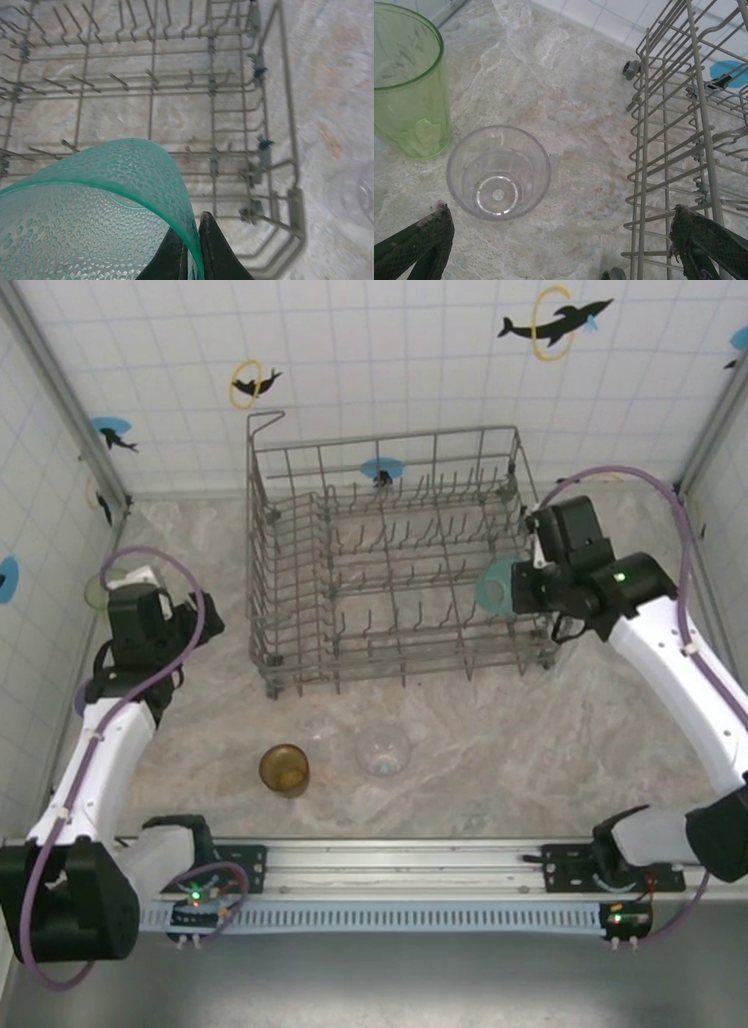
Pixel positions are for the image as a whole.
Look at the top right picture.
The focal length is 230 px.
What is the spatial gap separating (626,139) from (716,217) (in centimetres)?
22.6

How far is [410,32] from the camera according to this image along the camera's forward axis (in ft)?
0.60

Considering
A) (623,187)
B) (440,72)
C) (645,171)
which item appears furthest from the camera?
(623,187)

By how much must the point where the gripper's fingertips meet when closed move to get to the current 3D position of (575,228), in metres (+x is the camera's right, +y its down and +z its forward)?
(0.017, 0.071, 0.176)

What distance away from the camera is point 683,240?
0.288ft

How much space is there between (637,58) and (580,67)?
0.14 metres

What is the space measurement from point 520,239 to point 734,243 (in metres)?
0.22

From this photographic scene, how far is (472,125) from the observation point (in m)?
0.30

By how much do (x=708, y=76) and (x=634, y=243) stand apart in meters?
0.43

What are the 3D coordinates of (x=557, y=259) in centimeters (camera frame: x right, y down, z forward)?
(-0.3, 13.0, 25.1)

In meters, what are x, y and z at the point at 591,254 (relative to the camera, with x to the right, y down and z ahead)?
(0.036, 0.131, 0.263)

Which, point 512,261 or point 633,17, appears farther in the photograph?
point 633,17

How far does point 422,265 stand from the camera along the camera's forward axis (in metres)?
0.08

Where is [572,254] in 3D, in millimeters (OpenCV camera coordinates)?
(14, 128, 257)

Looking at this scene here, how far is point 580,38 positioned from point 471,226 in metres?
0.38

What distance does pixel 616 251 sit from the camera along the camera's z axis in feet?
0.89

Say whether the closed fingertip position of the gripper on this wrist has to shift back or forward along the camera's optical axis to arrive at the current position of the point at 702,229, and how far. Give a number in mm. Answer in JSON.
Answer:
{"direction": "back", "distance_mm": 19}

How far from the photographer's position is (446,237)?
89 mm

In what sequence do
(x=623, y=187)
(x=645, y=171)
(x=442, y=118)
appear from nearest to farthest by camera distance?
(x=442, y=118) < (x=645, y=171) < (x=623, y=187)

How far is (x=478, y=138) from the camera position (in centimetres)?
20.5

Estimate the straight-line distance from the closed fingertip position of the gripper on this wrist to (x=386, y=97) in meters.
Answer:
0.14

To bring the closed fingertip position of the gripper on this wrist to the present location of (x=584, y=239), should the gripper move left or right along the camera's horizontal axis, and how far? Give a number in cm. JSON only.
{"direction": "right", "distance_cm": 2.7}

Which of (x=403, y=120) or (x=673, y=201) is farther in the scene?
(x=673, y=201)

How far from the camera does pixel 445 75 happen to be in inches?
7.19

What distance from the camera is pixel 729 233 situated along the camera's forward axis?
69 mm

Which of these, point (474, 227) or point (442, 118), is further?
point (474, 227)

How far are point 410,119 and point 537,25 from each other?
0.33 metres
